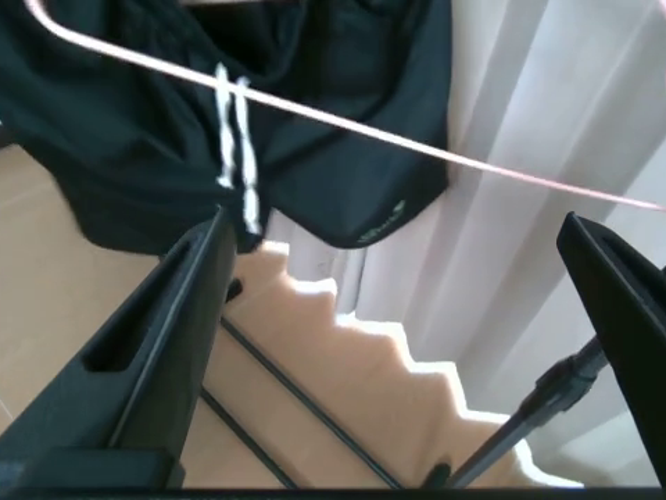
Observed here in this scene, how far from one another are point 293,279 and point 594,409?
919mm

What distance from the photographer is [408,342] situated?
1.275m

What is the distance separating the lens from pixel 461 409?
1218 mm

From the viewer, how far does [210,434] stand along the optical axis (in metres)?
1.115

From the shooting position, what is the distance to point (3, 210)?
154.4cm

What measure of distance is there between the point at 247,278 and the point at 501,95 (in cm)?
99.0

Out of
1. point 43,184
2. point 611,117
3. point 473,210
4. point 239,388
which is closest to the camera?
point 611,117

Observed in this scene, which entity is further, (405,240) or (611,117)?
(405,240)

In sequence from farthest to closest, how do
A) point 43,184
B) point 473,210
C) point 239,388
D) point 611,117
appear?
point 43,184 > point 239,388 > point 473,210 > point 611,117

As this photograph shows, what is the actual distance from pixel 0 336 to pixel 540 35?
1.440 meters

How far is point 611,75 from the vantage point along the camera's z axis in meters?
0.588

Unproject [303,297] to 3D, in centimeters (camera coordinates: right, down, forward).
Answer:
(-9.1, 15.2, 142.7)

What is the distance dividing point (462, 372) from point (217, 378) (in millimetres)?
664

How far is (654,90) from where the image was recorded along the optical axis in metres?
0.559

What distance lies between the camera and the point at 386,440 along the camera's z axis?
113.7cm

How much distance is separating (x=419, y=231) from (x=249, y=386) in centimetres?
61.9

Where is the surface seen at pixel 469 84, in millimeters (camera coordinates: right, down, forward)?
(232, -281, 735)

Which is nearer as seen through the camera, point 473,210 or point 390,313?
point 473,210

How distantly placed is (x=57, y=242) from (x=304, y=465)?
1.059m

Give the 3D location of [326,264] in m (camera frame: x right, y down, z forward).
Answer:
(-0.015, 0.044, 1.351)

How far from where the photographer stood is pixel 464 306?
41.10 inches

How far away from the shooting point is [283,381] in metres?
1.219
